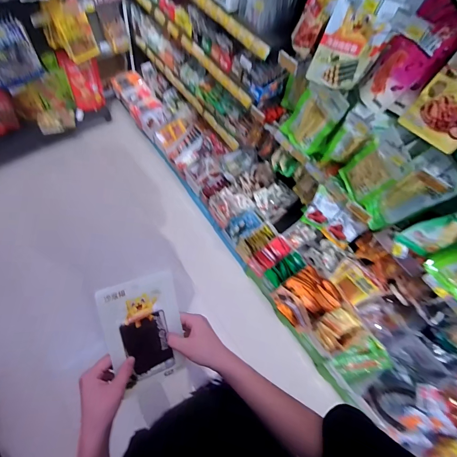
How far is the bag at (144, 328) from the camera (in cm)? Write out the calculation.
Edges: (131, 280), (155, 375)
Real span: about 17.0 cm
Span in the image = sqrt((155 - 131)^2 + (375 - 280)^2) = 98 px
Focal length: about 290 px
Distance from the camera = focal length * real span / span in the image = 290 * 17.0 / 98 = 50.3 cm
